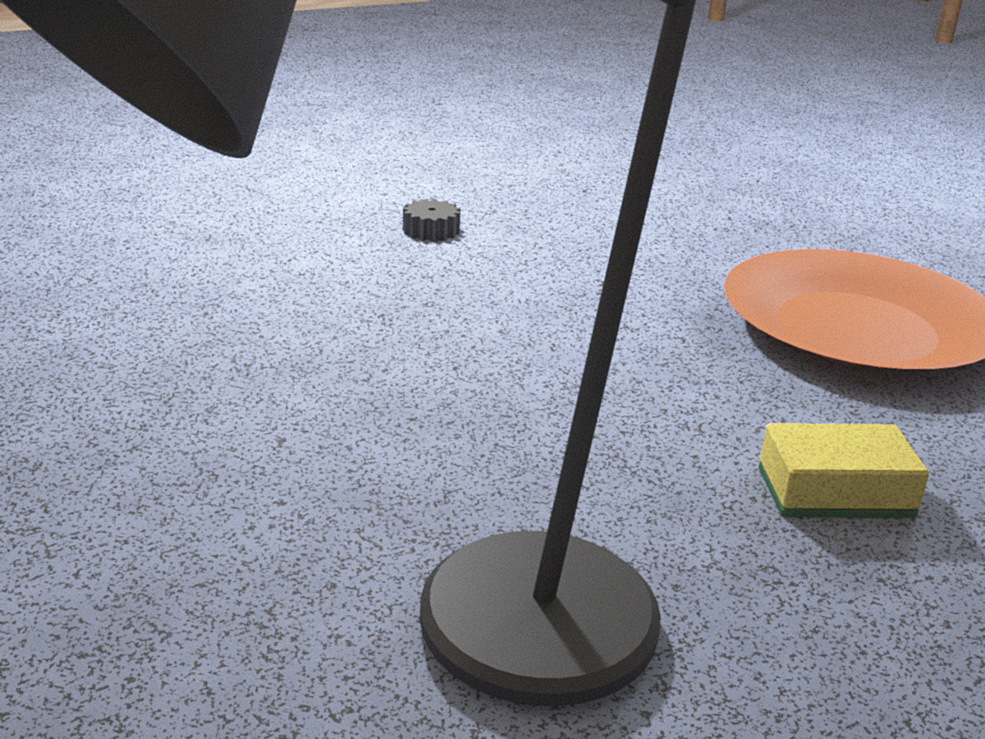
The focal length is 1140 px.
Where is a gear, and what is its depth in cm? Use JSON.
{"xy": [431, 220], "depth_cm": 103.2}
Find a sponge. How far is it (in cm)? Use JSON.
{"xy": [842, 470], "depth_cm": 67.5}
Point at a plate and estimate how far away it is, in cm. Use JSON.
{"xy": [860, 308], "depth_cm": 94.9}
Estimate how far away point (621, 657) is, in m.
0.550
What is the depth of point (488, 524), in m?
0.669
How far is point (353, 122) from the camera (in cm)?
134.7
